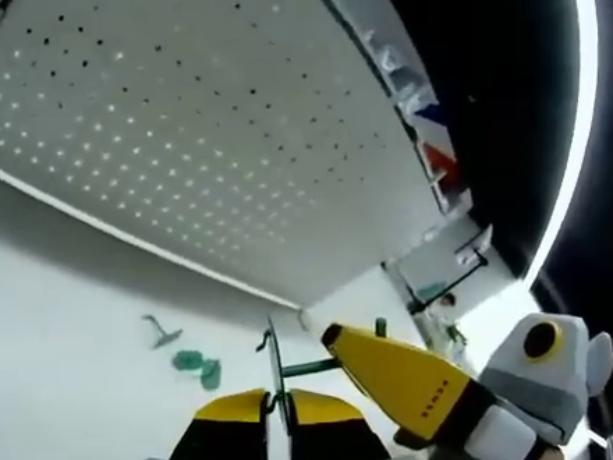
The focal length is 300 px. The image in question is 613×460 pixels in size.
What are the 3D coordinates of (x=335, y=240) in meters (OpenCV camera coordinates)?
(0.049, 0.018, 0.506)

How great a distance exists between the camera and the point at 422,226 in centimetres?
57.1

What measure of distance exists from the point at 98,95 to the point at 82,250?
18.3 centimetres

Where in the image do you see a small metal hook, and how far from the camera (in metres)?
(159,329), 0.313 metres

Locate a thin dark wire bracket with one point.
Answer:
(277, 364)

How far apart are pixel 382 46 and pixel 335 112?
2.567 m

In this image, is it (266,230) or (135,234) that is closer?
(135,234)

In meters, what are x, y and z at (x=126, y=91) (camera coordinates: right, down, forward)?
(-0.169, -0.139, 0.224)

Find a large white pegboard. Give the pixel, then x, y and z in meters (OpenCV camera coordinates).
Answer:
(201, 117), at (-0.106, -0.118, 0.279)

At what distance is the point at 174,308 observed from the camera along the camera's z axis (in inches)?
14.02

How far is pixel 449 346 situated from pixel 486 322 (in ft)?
6.045

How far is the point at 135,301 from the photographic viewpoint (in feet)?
1.008

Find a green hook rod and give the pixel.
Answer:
(305, 367)

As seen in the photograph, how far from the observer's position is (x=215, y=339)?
0.383 m

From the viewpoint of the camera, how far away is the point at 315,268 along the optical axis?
1.809 ft

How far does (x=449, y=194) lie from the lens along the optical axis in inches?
171.69

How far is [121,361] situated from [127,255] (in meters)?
0.150

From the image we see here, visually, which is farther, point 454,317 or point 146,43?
point 454,317

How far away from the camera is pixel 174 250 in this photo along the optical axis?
1.307 feet

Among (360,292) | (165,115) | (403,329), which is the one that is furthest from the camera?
(403,329)

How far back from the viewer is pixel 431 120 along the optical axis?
3498 millimetres
